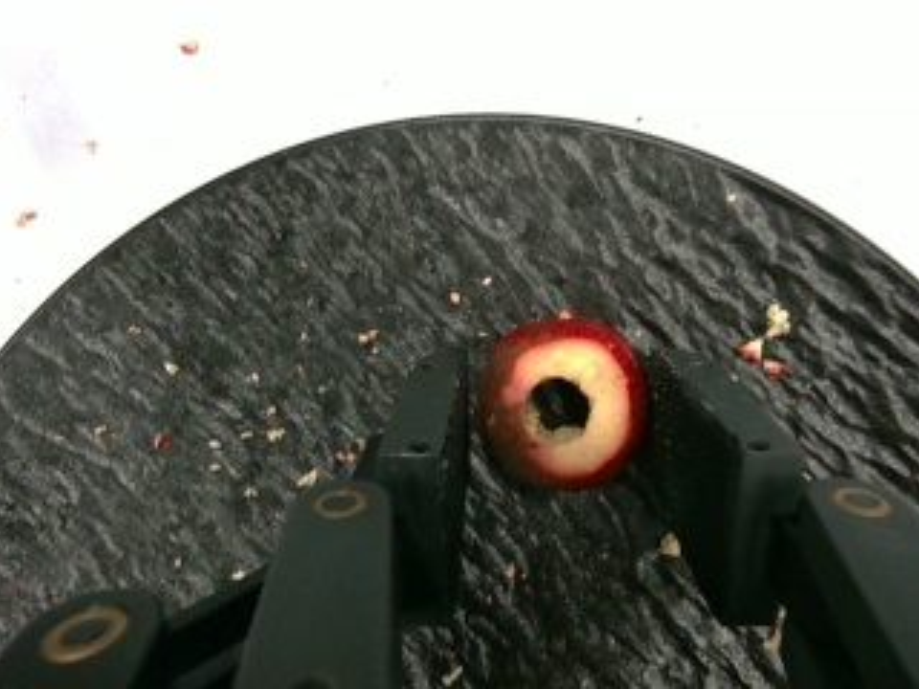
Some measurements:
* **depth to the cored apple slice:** 8.8 centimetres
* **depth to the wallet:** can't see any wallet
